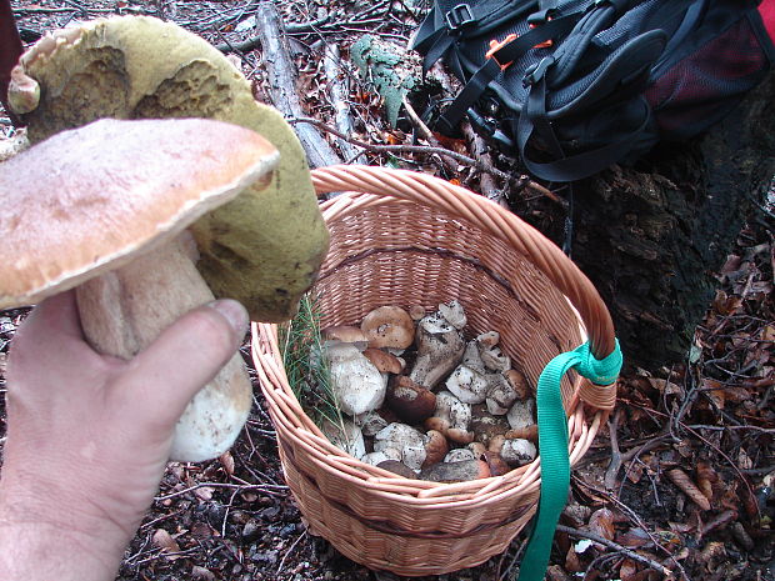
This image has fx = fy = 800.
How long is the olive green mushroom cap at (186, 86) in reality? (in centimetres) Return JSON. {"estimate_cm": 20.1}
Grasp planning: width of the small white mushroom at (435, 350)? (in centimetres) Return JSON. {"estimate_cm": 4.5}
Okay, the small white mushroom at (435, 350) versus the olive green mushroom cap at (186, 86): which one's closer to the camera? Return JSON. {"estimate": "olive green mushroom cap"}
